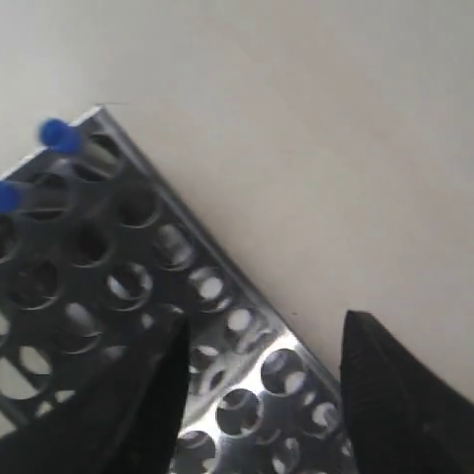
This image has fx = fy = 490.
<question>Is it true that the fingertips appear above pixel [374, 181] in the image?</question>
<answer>No.</answer>
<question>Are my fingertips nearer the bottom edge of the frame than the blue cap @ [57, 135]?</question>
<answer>Yes.</answer>
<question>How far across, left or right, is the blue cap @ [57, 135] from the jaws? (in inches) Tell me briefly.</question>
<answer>Close to 3.0 inches left.</answer>
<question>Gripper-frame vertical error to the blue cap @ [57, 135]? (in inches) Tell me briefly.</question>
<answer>Around 1.5 inches up, I think.</answer>
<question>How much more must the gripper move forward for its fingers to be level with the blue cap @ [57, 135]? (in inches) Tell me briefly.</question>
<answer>About 3.0 inches along the axis.</answer>
